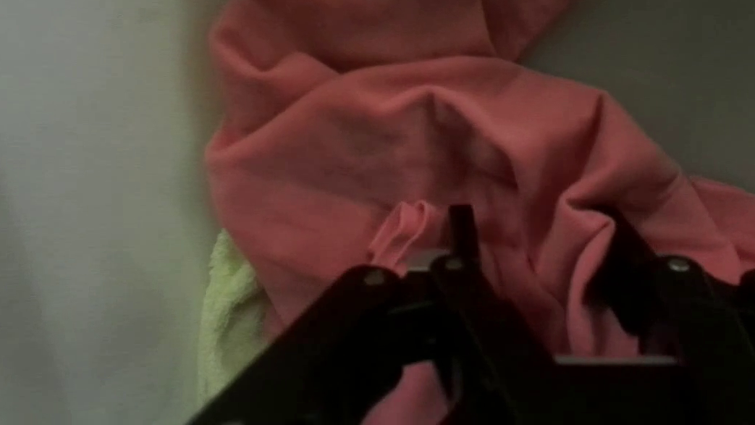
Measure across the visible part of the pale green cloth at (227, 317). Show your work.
True size ≈ 2.3 cm
Opposite edges: (201, 316), (265, 320)
Size in pixels = √((265 − 201)² + (320 − 316)²) = 64 px
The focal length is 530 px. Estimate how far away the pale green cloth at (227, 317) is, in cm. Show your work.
Distance = focal length × true size / size in pixels = 530 × 2.3 / 64 = 19.0 cm
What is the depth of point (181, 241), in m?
0.18
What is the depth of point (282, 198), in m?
0.17
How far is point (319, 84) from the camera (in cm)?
15.7
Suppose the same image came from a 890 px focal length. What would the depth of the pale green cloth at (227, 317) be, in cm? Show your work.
Distance = focal length × true size / size in pixels = 890 × 2.3 / 64 = 32.0 cm
